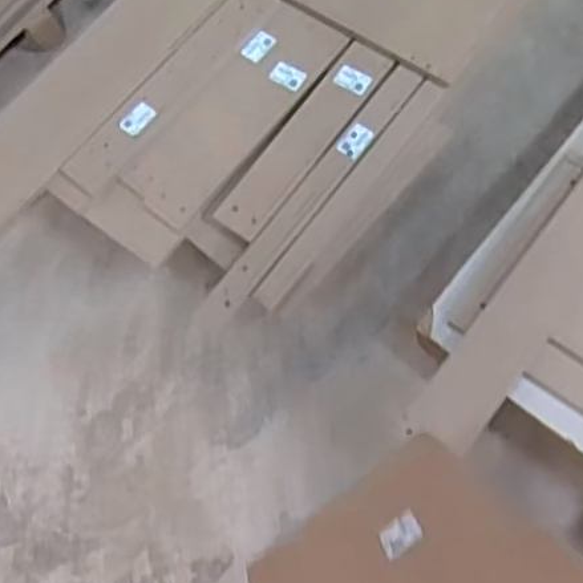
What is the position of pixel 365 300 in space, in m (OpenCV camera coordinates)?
(0.131, 0.016, 1.414)

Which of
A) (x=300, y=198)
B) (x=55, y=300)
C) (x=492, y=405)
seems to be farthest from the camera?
(x=55, y=300)

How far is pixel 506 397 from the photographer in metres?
1.225

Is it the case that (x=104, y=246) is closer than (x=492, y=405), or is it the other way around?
(x=492, y=405)

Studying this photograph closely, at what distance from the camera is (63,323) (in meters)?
1.488

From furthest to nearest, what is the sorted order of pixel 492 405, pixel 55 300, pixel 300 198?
pixel 55 300 → pixel 300 198 → pixel 492 405

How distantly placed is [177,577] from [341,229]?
63.5 cm

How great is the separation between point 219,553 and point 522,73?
3.438 feet

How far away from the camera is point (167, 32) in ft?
4.687

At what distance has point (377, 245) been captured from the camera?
1.418m

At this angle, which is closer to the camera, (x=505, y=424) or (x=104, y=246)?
(x=505, y=424)

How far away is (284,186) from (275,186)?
0.054 ft

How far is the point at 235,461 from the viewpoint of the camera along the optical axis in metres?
1.369

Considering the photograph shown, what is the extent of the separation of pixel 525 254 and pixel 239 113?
547mm

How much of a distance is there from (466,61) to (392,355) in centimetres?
54.0

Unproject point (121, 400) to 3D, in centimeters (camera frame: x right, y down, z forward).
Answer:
(-30.0, 19.2, 143.5)

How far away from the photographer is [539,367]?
1223 mm

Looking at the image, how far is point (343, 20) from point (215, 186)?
0.392 metres

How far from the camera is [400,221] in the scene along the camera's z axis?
4.710ft

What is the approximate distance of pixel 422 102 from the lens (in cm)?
138.3

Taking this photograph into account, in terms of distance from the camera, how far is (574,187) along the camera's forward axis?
1309 mm

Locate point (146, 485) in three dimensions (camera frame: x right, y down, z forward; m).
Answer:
(-0.244, 0.326, 1.374)

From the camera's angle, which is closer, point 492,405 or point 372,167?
point 492,405
